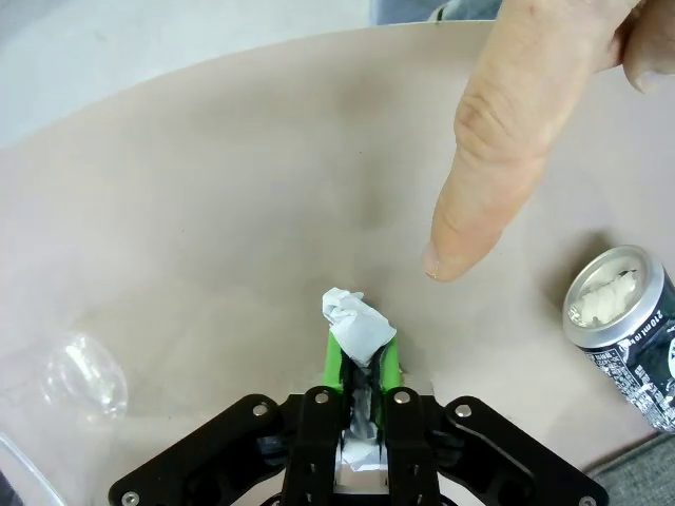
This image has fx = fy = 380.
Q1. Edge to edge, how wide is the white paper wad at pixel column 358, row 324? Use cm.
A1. Roughly 1.8 cm

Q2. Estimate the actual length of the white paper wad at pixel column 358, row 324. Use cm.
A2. Roughly 3.0 cm

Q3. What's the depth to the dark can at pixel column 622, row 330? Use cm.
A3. Roughly 11.1 cm

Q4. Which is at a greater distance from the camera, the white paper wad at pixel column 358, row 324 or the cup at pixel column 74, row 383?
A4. The cup

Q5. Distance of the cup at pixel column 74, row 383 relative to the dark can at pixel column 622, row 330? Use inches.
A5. Roughly 10.5 in

